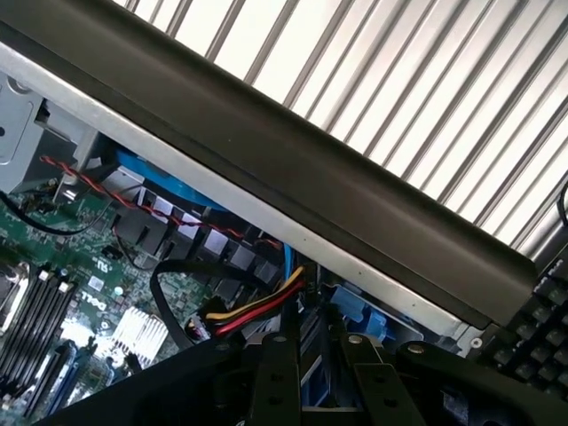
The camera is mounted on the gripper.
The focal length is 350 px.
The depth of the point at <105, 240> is 32.2 centimetres.
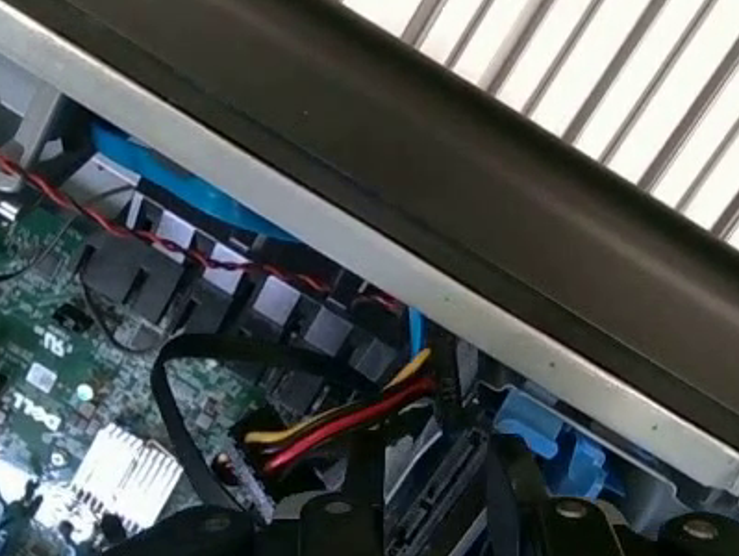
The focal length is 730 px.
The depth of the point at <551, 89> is 31.6 centimetres.
